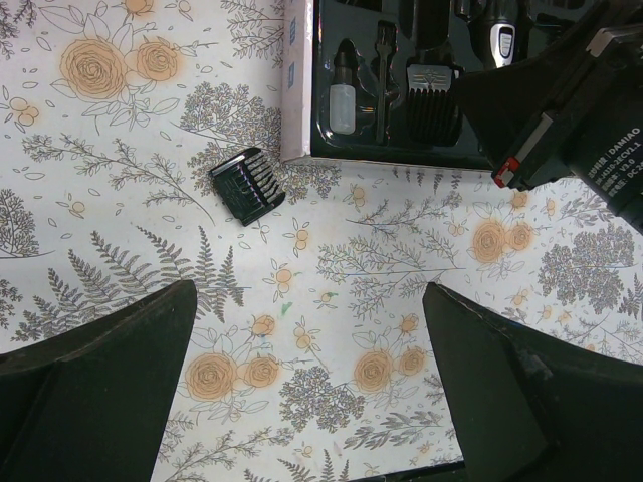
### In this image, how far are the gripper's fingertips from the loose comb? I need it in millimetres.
165

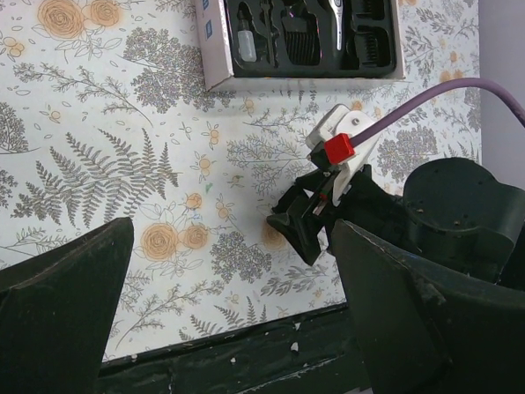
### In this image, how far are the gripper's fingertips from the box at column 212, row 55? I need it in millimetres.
264

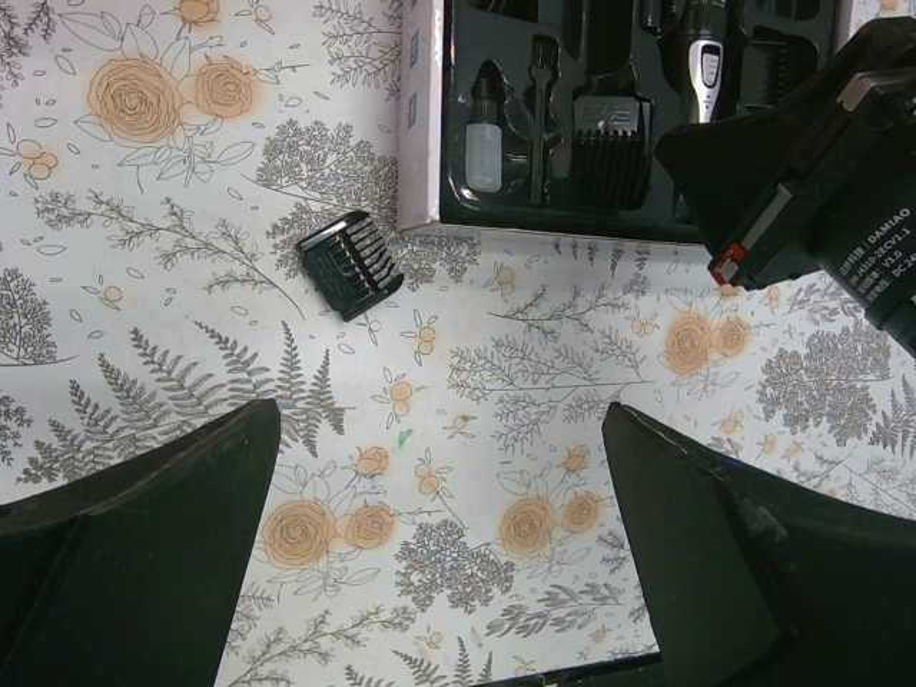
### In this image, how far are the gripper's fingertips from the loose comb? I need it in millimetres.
172

